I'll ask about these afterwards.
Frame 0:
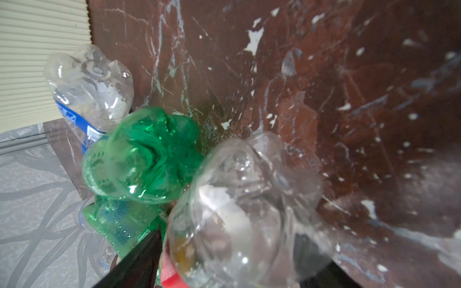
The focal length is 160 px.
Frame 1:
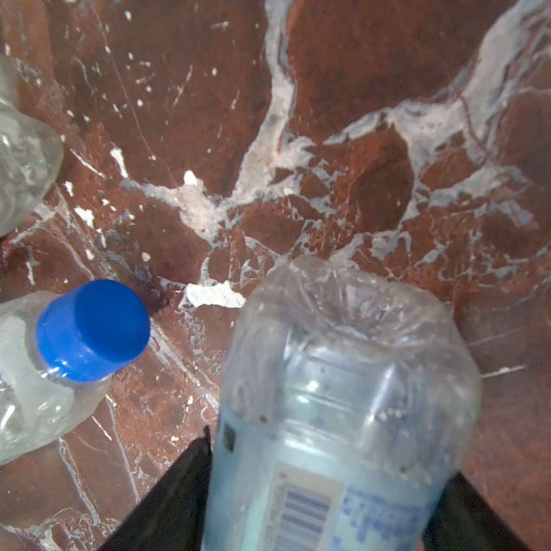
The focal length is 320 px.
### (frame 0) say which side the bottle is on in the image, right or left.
left

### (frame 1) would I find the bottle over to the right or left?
left

